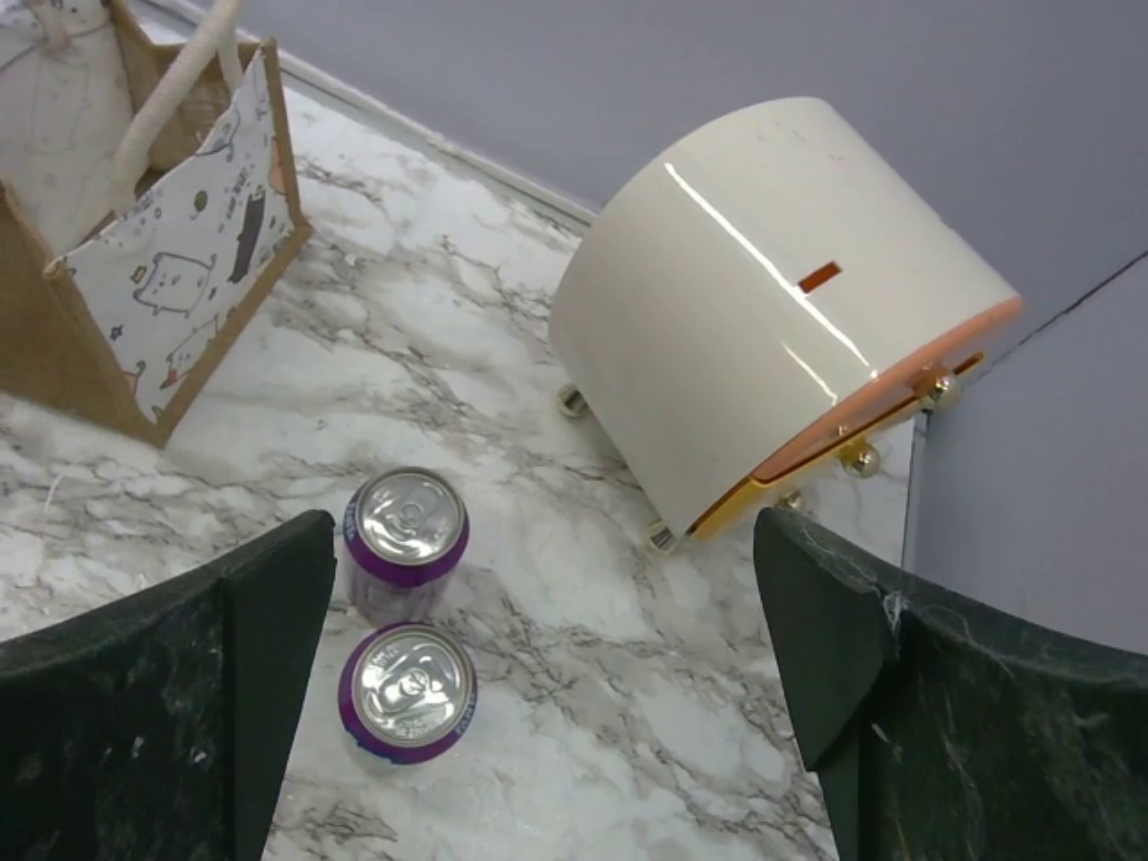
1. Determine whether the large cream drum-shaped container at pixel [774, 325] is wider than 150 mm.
Yes
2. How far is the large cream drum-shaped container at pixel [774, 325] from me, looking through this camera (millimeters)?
344
